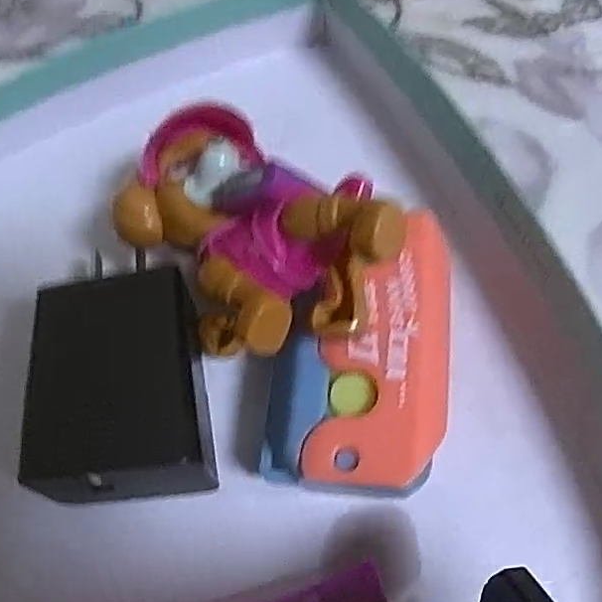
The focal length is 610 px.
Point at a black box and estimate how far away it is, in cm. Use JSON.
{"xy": [112, 410], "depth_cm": 13.0}
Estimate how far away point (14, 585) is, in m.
0.15
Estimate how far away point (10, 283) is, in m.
0.18
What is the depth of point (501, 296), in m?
0.15
